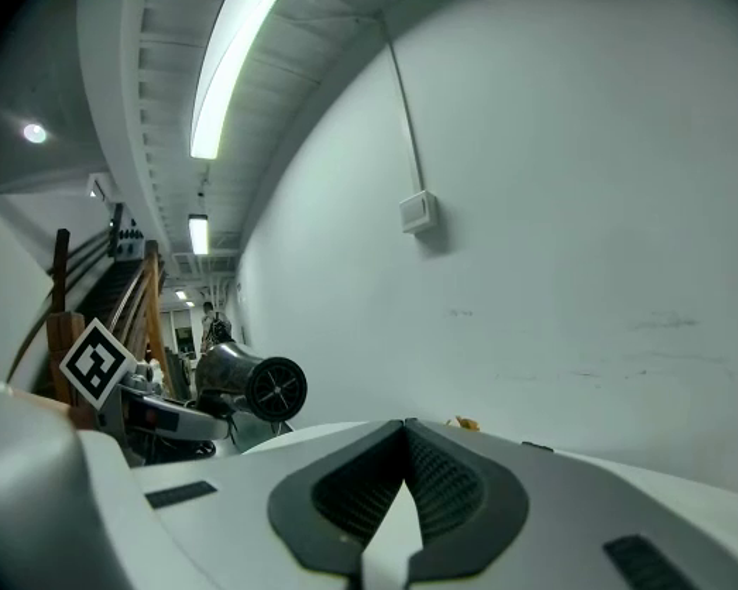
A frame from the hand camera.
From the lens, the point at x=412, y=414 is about 23.3 inches away.
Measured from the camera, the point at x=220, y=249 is 116.0 inches away.
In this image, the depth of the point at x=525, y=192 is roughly 13.2 inches.
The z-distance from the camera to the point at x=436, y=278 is 20.2 inches.
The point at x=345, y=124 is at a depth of 32.0 inches.
